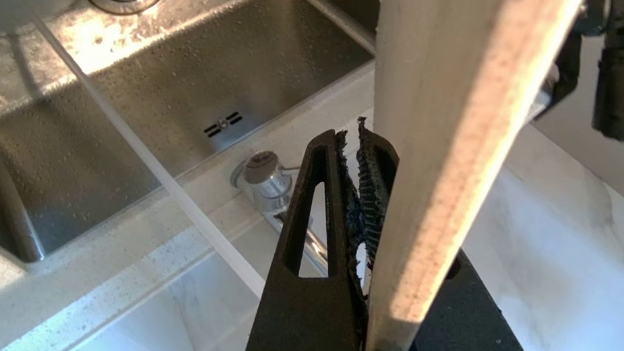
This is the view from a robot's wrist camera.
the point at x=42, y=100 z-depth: 0.528 m
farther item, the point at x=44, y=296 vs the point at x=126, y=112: The point at x=126, y=112
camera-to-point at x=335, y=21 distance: 0.634 m
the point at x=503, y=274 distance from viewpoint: 0.569 m
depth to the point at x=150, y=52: 0.577 m
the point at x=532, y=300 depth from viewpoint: 0.555 m
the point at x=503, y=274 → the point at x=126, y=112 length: 0.519 m
